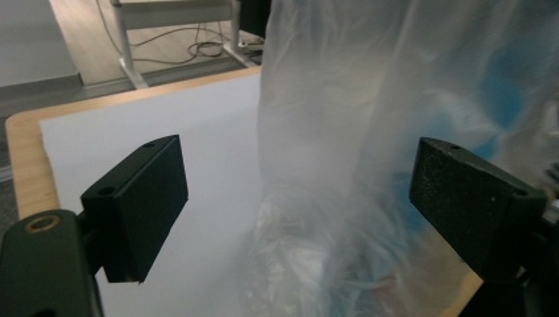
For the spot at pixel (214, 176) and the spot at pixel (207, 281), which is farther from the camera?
the spot at pixel (214, 176)
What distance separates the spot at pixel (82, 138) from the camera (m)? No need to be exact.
That's 0.42 m.
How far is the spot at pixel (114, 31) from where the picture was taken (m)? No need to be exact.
Its depth is about 2.14 m.
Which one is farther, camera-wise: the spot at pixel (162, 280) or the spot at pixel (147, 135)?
I'd go with the spot at pixel (147, 135).
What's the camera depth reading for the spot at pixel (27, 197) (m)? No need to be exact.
I'd say 0.35 m.
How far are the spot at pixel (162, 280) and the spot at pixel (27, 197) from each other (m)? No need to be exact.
Best guess: 0.22 m.
